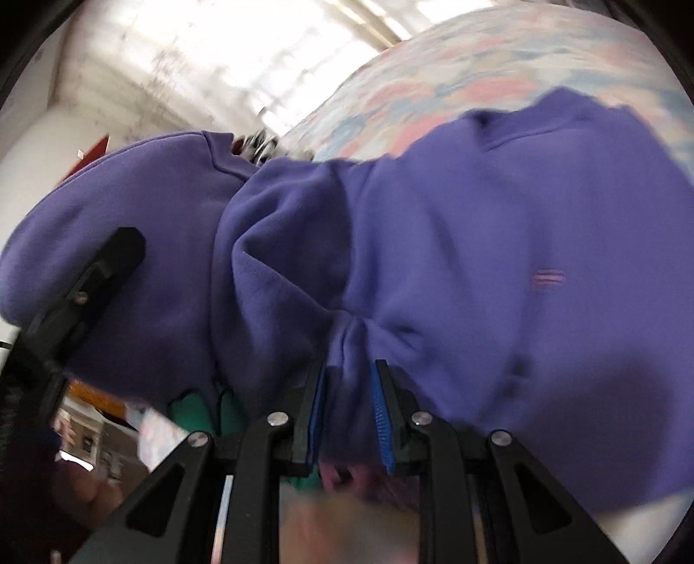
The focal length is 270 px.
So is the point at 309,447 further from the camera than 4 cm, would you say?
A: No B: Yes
B: Yes
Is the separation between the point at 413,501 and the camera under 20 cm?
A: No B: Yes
B: Yes
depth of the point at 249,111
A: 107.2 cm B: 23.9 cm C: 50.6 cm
A: 107.2 cm
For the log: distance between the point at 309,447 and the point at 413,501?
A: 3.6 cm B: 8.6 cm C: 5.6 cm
B: 8.6 cm
